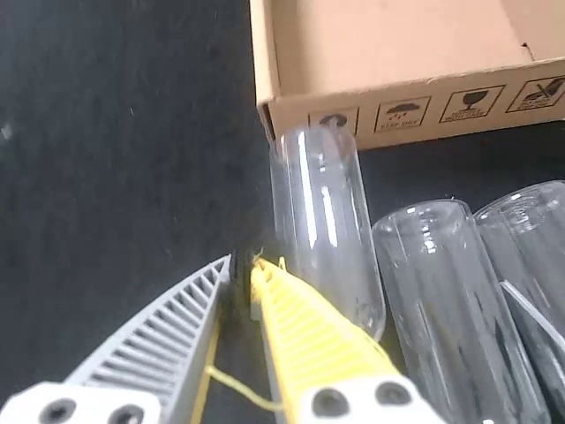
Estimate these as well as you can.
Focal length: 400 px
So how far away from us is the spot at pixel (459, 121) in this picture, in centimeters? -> about 19.7 cm
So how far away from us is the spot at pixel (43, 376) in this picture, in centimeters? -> about 19.0 cm
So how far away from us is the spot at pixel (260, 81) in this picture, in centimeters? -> about 17.8 cm
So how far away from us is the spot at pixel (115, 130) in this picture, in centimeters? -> about 24.6 cm
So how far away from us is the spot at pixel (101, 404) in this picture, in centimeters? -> about 7.0 cm
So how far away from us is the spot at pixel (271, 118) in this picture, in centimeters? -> about 18.0 cm
